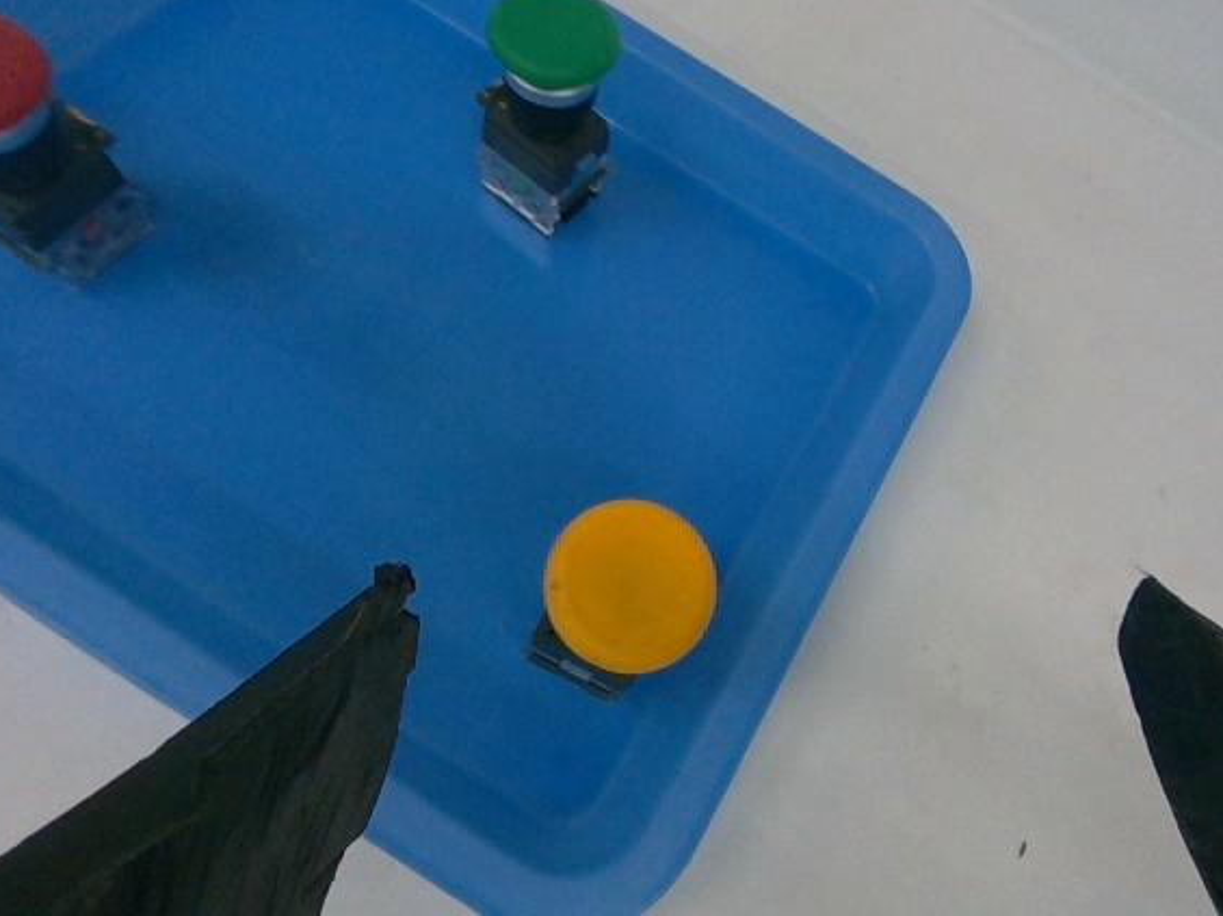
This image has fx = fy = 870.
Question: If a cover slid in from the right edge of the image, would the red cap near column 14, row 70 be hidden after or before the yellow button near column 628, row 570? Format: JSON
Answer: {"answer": "after"}

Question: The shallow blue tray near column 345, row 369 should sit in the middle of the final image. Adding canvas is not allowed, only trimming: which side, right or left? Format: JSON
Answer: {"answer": "right"}

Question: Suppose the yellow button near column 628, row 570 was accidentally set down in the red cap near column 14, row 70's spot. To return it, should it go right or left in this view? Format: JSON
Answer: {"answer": "right"}

